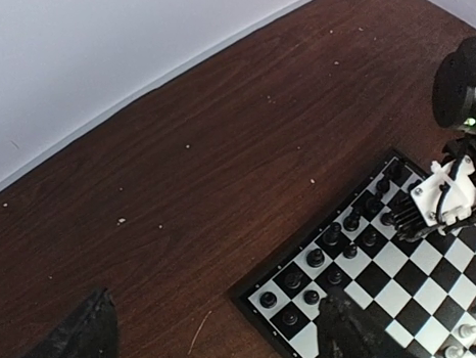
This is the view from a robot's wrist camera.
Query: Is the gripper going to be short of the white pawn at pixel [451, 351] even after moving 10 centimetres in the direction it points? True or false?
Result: False
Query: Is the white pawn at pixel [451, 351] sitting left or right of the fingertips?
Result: Right
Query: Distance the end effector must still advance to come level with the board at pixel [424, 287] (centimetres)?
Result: 14.2 centimetres
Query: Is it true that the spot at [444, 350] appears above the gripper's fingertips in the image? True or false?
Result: False
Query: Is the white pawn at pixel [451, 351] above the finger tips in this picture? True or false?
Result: False
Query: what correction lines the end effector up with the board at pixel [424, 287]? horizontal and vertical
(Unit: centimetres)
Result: Right: 22.6 centimetres and down: 19.6 centimetres
